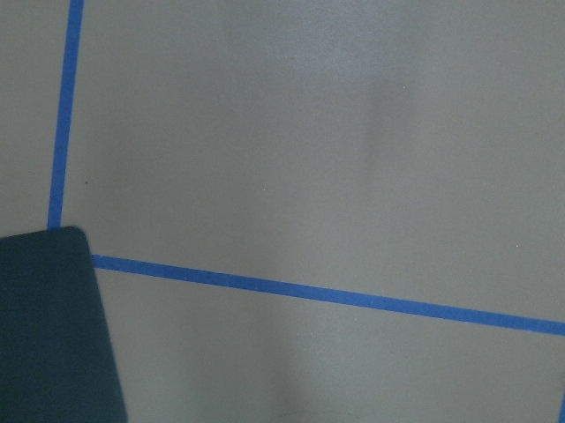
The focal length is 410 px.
Where along the depth axis is pixel (347, 67), counting from the camera? ~28.5 cm
Where along the depth axis is pixel (544, 113), counting from the camera? ~28.7 cm
Where along the depth axis is pixel (507, 69), counting from the camera? ~28.4 cm
Where along the depth axis is pixel (242, 296), counting from the camera? ~30.3 cm
